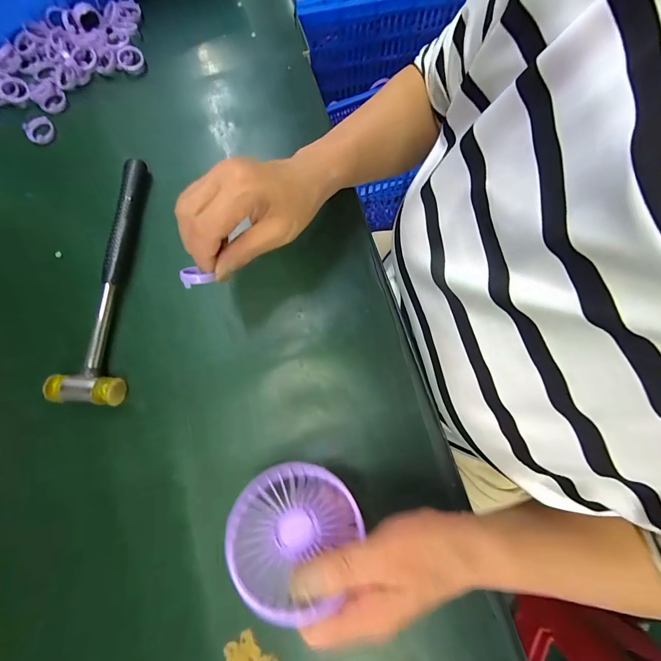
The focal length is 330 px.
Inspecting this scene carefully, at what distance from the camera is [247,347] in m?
0.306

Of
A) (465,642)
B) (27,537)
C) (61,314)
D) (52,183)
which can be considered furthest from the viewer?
(61,314)

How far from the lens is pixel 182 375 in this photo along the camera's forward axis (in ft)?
0.995

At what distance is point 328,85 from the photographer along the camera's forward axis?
100.9 centimetres

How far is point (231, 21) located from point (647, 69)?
43.5 centimetres

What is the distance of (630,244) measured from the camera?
0.441 feet

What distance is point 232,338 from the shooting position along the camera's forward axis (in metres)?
0.305

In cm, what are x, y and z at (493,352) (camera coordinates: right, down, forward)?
(10.2, 1.4, 20.6)

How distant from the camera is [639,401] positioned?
149mm

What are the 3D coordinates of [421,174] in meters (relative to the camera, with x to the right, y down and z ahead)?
(0.073, -0.124, 0.262)

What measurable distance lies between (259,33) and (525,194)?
15.24 inches

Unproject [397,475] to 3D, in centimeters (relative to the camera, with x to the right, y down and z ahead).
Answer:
(5.8, 12.7, 28.8)

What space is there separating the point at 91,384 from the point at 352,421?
0.230 meters

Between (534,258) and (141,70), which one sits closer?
(534,258)

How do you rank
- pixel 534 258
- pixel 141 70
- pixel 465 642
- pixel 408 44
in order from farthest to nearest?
pixel 408 44 → pixel 141 70 → pixel 465 642 → pixel 534 258

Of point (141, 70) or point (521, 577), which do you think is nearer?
point (521, 577)

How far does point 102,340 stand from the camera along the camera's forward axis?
0.974 feet

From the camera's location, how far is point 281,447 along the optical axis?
0.285m

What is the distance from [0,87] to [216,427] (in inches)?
16.86

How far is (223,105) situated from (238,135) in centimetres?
3.8

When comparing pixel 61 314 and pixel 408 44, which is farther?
pixel 408 44

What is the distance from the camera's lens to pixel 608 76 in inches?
5.64

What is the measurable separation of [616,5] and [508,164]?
67 mm
